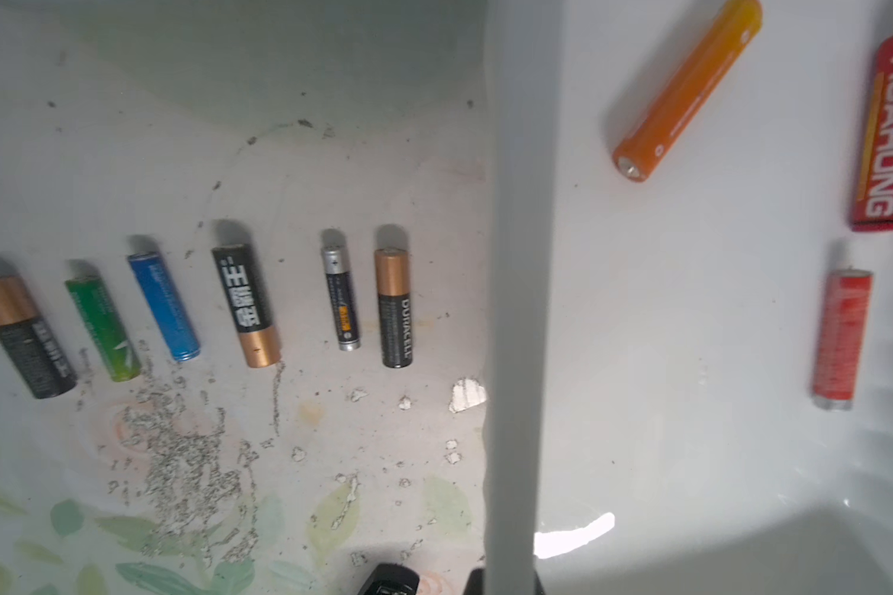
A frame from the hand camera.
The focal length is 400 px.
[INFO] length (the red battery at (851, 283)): 2.1 inches
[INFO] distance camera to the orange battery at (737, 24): 4.5 inches
